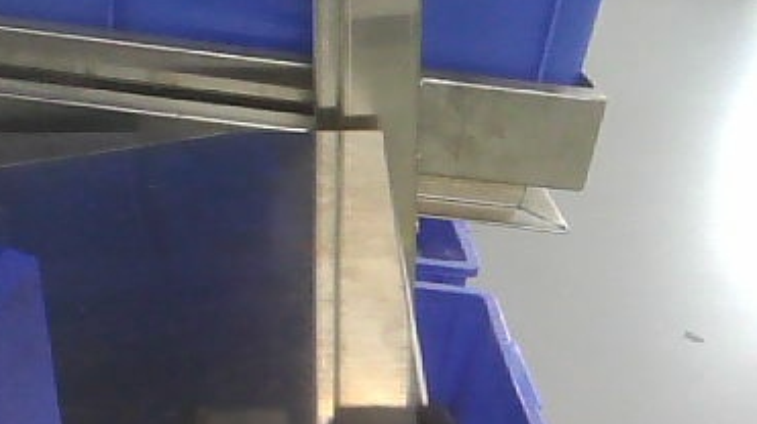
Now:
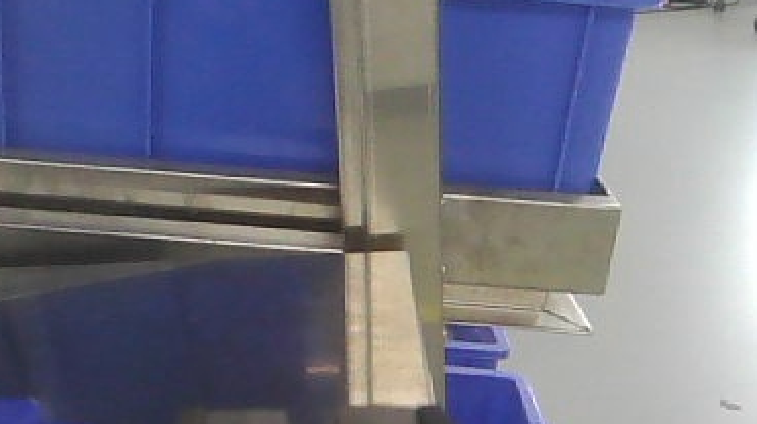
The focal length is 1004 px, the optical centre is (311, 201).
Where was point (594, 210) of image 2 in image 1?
[578, 102]
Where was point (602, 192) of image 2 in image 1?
[587, 85]
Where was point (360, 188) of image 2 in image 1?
[335, 64]
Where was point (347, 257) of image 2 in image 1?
[319, 136]
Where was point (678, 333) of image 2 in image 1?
[646, 267]
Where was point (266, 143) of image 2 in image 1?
[237, 18]
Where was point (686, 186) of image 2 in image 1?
[661, 126]
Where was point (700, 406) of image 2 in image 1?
[665, 338]
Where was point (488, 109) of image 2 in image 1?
out of view
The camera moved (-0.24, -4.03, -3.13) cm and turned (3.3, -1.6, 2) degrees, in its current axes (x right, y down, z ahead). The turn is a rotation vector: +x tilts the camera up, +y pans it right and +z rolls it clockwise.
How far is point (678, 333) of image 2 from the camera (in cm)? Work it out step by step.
In image 1: (646, 267)
Lens distortion: small
With the camera's turn undone = (646, 267) rotated by (-3.3, 1.6, -2) degrees = (682, 314)
Parallax in y = 314 − 333 = -19 px
Pixels from centre = 314 − 201 = 113 px
Depth = (focal length × move down − pixels from centre × move ahead) ÷ parallax = (1004 × (-4.03) − 113 × (-3.13)) ÷ (-19) = (-4046.12 − (-353.69)) ÷ (-19) = -3692.43 ÷ (-19) = 194.3 cm
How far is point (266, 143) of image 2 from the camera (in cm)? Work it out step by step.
In image 1: (237, 18)
Lens distortion: small
With the camera's turn undone = (237, 18) rotated by (-3.3, 1.6, -2) degrees = (260, 80)
Parallax in y = 80 − 143 = -63 px
Pixels from centre = 80 − 201 = -121 px
Depth = (focal length × move down − pixels from centre × move ahead) ÷ parallax = (1004 × (-4.03) − (-121) × (-3.13)) ÷ (-63) = (-4046.12 − 378.73) ÷ (-63) = -4424.85 ÷ (-63) = 70.2 cm
